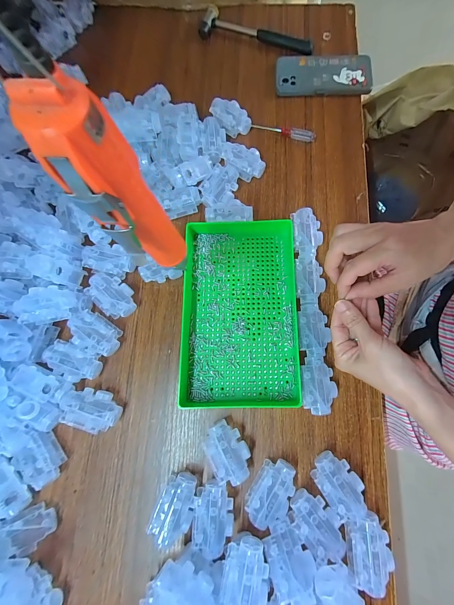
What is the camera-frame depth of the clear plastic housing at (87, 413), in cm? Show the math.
Opposite edges: (59, 408), (122, 408)
Actual size across the view ≈ 8.1 cm
Apparent size = 122 − 59 = 63 px
Focal length ≈ 260 px
Depth = focal length × actual size / apparent size = 260 × 8.1 / 63 = 33.4 cm
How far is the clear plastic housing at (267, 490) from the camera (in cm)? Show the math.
Opposite edges: (287, 462), (254, 527)
Actual size across the view ≈ 8.6 cm
Apparent size = √((287 − 254)² + (527 − 462)²) = 73 px
Depth = focal length × actual size / apparent size = 260 × 8.6 / 73 = 30.6 cm
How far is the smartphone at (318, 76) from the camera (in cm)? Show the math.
Opposite edges: (275, 76), (372, 74)
Actual size across the view ≈ 16.8 cm
Apparent size = √((372 − 275)² + (76 − 74)²) = 97 px
Depth = focal length × actual size / apparent size = 260 × 16.8 / 97 = 45.0 cm
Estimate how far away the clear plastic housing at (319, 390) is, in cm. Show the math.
Opposite edges: (318, 359), (320, 415)
Actual size across the view ≈ 7.3 cm
Apparent size = √((320 − 318)² + (415 − 359)²) = 56 px
Depth = focal length × actual size / apparent size = 260 × 7.3 / 56 = 33.9 cm
